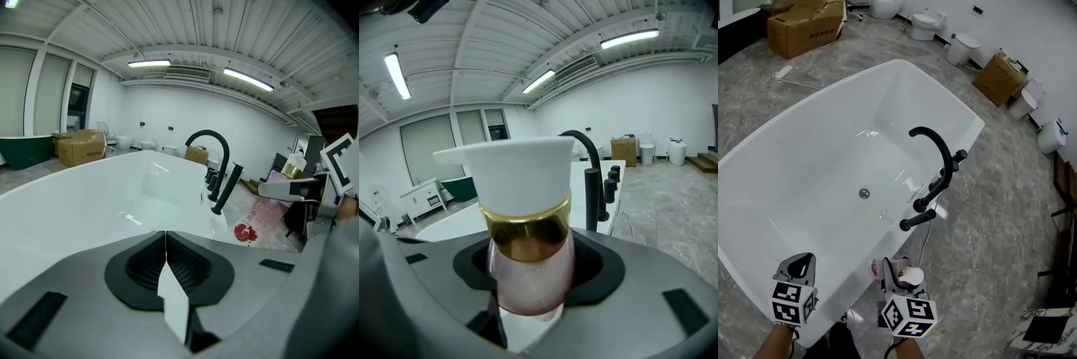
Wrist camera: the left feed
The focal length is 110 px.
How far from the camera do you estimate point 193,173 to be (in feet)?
3.720

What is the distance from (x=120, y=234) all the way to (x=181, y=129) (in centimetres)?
362.1

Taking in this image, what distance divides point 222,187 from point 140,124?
11.726 feet

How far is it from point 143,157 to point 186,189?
57.9 cm

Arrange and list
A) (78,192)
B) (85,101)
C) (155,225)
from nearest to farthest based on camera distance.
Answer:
(78,192), (155,225), (85,101)

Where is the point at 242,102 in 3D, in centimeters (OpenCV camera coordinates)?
(205.9, -245.0, 277.3)

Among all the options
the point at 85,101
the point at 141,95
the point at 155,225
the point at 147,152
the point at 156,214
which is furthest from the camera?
the point at 141,95

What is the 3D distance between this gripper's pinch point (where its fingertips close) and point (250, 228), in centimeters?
18.2

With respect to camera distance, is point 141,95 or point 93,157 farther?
point 141,95

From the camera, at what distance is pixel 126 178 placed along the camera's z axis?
2.747ft

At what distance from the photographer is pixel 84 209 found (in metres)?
0.440

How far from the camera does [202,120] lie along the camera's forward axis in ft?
10.858

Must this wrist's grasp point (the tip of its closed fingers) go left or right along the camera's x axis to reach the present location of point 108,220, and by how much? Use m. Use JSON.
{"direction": "left", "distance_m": 0.494}

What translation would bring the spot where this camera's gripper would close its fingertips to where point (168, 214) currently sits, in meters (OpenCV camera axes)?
(-0.098, 0.279, 0.855)

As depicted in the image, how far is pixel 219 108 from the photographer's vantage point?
3082 mm

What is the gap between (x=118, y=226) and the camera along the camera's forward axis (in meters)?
0.667

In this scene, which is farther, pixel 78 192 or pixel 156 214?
pixel 156 214

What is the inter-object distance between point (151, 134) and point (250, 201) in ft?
12.297

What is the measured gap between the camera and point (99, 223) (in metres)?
0.546

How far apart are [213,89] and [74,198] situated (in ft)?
12.710

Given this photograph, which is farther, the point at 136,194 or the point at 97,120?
the point at 97,120

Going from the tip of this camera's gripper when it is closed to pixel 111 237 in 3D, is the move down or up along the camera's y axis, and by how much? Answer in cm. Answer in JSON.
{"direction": "down", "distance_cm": 33.5}

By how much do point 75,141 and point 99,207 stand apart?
5.609 ft

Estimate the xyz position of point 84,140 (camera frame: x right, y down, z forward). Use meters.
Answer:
(-1.714, -0.744, 1.430)

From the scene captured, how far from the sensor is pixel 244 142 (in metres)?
3.284

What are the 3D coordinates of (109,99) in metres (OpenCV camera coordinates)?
(-2.356, -2.869, 2.742)

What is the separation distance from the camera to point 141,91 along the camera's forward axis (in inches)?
126.20
